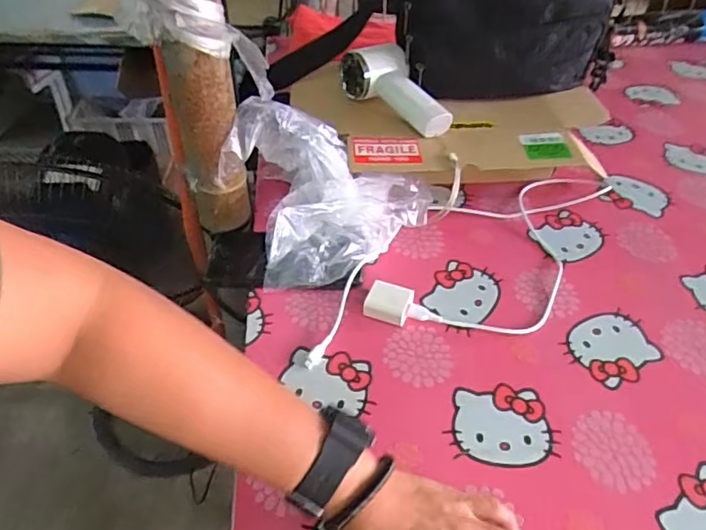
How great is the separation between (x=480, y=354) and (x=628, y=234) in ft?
0.839

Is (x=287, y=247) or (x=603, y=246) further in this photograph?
(x=603, y=246)

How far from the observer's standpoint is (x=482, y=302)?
55.2 centimetres

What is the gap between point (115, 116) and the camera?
188.2 cm

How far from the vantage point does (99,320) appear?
311 millimetres

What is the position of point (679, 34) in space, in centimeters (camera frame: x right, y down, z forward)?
(57.8, -40.8, 97.1)

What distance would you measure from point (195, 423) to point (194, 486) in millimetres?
995

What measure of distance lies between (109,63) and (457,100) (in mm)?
1114

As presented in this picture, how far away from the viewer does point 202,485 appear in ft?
3.978

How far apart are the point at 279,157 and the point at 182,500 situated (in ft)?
3.149

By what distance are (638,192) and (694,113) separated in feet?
0.809

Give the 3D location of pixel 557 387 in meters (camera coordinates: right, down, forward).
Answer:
(0.179, 0.107, 0.480)

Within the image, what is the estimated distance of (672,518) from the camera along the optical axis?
402 mm

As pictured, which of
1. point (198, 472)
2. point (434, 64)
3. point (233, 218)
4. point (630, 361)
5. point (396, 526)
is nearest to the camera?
point (396, 526)

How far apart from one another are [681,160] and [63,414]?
133.7cm

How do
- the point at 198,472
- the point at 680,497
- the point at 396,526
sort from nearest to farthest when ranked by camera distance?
the point at 396,526
the point at 680,497
the point at 198,472

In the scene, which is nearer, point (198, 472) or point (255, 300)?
point (255, 300)

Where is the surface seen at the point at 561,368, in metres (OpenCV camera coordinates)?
(0.188, 0.094, 0.496)

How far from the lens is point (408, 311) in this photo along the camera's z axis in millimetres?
531

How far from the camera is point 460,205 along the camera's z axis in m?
0.668

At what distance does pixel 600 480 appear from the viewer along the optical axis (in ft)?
1.399

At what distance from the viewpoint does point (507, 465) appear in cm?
43.5

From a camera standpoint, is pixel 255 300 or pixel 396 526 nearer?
pixel 396 526
